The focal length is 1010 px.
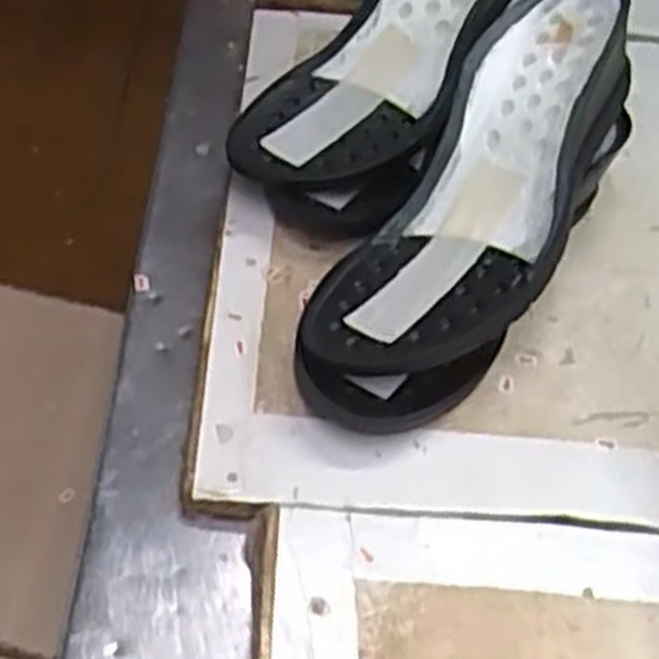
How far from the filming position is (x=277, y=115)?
23.04 inches

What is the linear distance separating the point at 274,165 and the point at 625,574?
281 millimetres

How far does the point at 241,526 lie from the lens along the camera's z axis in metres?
0.45

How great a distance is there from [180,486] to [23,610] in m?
0.26

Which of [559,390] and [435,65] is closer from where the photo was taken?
[559,390]

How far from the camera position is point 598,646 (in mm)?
414

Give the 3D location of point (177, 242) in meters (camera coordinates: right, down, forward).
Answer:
(-0.088, -0.050, 0.580)

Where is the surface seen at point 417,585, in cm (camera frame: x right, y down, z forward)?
(3.6, 10.5, 42.1)

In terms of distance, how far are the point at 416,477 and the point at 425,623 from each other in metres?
0.07

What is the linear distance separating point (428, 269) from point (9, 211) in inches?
57.20

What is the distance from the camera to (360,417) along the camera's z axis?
0.48 metres

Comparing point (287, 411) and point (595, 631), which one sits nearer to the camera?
point (595, 631)

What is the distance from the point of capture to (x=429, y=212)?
52.6 centimetres

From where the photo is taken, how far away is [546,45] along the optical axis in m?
0.54

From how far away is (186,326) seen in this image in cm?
53.4

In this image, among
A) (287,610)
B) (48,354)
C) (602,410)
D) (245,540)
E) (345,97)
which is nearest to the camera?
(287,610)

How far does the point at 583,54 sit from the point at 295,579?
302 mm

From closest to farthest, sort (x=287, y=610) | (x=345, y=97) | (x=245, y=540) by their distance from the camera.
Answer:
(x=287, y=610)
(x=245, y=540)
(x=345, y=97)

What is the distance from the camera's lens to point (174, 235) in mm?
585

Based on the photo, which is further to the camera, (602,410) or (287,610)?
(602,410)

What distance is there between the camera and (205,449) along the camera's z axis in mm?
463

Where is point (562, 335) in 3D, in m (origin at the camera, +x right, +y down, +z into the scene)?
(0.122, 0.003, 0.535)
